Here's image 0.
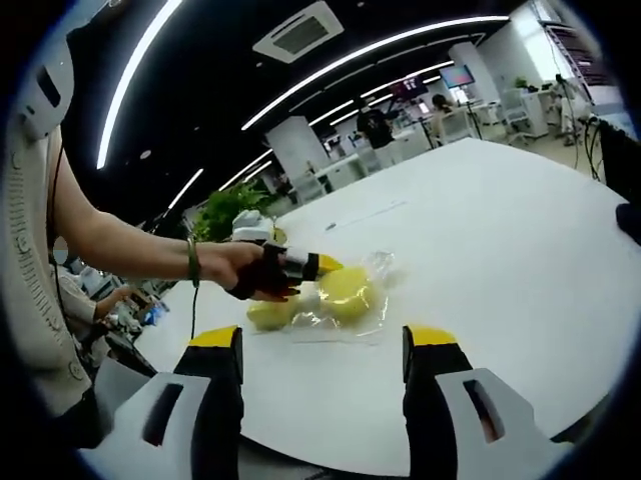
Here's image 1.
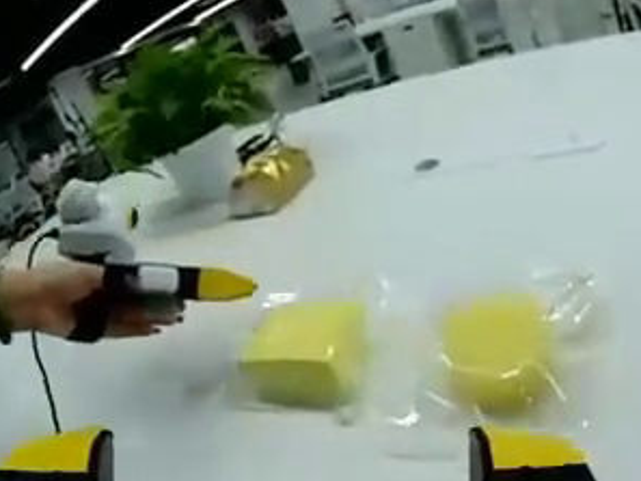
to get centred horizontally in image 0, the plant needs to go right.
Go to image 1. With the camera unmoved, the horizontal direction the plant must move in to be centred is right.
